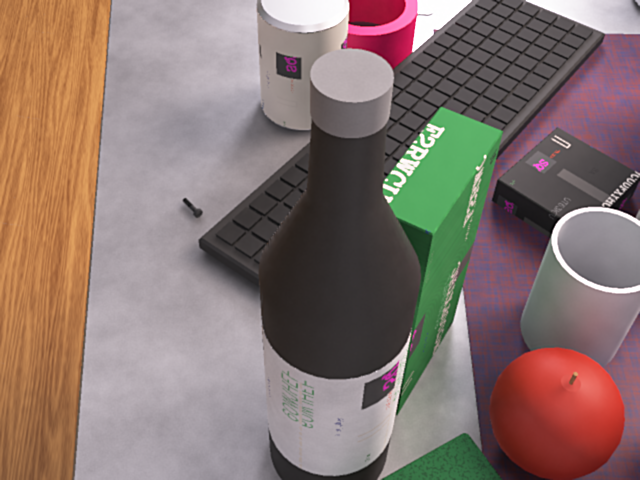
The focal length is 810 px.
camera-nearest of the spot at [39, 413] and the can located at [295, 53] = The can located at [295, 53]
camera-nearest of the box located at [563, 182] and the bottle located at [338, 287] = The bottle
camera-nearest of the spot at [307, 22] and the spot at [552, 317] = The spot at [552, 317]
